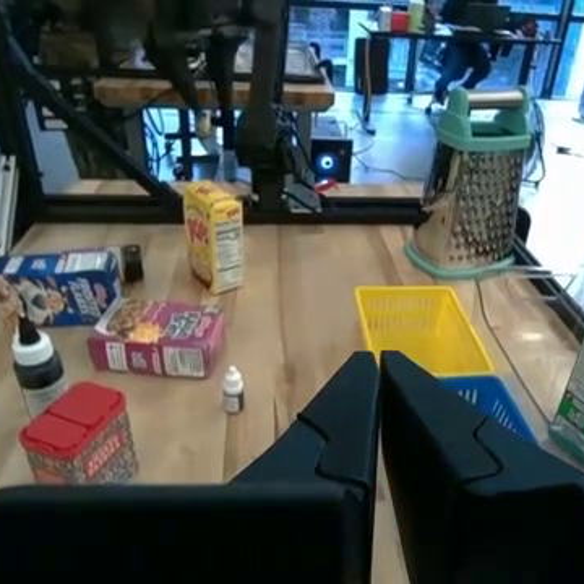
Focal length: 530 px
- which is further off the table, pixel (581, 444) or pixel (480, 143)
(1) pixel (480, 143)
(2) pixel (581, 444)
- (1)
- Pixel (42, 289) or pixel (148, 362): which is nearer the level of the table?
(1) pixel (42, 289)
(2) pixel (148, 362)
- (2)
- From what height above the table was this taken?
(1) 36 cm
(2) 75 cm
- (1)
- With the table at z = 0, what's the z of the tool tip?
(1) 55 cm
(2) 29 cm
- (2)
